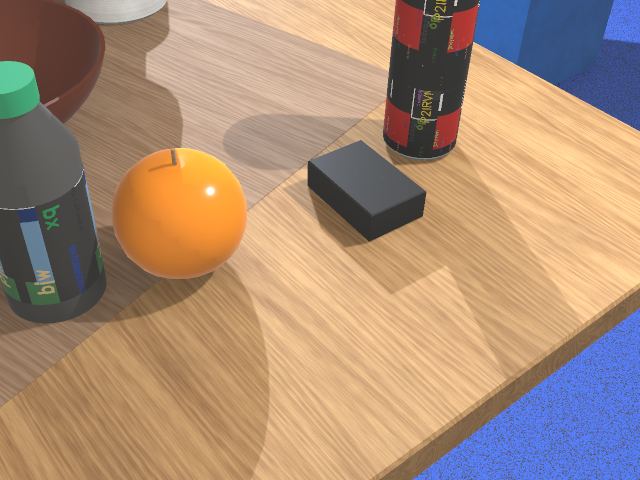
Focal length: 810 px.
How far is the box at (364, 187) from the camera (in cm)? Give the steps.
Real span ≈ 7.1 cm
Opposite edges: (327, 153), (405, 224)
Apparent span = sqrt((405 - 327)^2 + (224 - 153)^2) = 105 px
Distance from the camera = focal length * real span / apparent span = 810 * 7.1 / 105 = 54.8 cm
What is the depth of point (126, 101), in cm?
61.6
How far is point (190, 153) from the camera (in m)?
0.453
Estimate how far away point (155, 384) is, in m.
0.419
